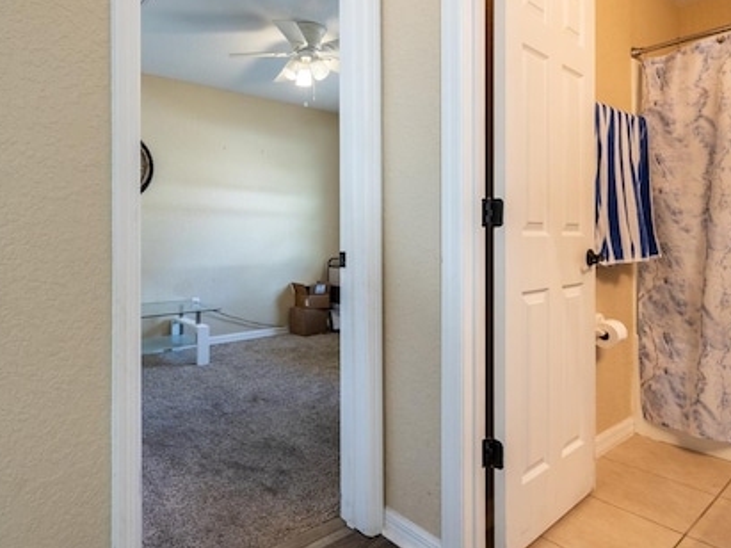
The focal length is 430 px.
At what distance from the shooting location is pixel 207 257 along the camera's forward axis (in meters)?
4.17

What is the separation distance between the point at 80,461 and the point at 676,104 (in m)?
2.85

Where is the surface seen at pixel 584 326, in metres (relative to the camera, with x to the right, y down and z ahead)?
(0.79, 0.19, 1.82)

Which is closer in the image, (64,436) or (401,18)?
(64,436)

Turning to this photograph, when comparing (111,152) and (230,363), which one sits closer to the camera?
(111,152)

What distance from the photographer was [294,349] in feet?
13.3

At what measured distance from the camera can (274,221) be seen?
15.6ft

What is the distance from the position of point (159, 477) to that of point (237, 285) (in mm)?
2856

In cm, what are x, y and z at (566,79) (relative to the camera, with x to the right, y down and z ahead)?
(68, -70, 166)

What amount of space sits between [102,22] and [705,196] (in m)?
2.59

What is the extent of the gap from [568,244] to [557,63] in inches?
24.8

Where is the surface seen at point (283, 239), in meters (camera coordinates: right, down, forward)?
(-0.99, -0.41, 4.85)

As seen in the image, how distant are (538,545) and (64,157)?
1.83 meters

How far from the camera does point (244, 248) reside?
4473 mm

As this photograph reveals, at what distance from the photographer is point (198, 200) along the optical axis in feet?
13.4

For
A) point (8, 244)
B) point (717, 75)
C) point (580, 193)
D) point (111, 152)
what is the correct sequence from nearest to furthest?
point (8, 244)
point (111, 152)
point (580, 193)
point (717, 75)

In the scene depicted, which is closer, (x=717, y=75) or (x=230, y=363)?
(x=717, y=75)

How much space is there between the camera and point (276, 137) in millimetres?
4702

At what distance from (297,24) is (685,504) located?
9.98 feet

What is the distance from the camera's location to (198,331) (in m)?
3.43

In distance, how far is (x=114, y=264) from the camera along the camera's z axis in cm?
90

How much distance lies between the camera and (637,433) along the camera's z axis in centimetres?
259

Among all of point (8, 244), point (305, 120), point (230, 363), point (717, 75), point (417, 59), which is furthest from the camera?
point (305, 120)
